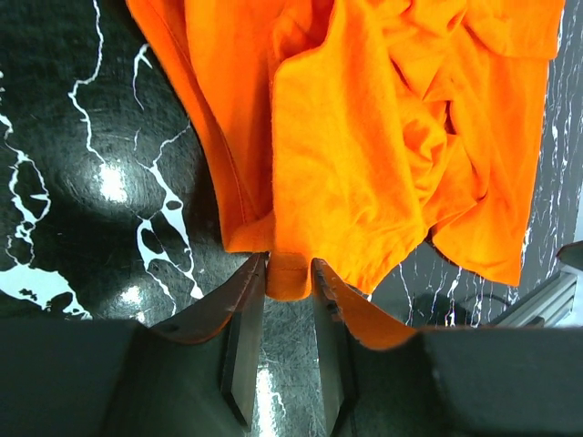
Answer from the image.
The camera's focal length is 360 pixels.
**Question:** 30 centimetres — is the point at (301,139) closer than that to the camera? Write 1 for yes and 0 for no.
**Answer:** 1

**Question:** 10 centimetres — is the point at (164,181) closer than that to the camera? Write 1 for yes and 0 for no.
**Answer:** 0

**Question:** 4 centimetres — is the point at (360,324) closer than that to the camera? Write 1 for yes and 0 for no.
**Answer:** 0

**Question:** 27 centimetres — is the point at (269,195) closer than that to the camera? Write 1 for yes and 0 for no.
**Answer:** 1

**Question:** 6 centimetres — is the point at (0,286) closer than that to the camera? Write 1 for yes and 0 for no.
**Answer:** 0

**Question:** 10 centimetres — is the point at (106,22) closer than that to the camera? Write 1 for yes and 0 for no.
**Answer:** 0

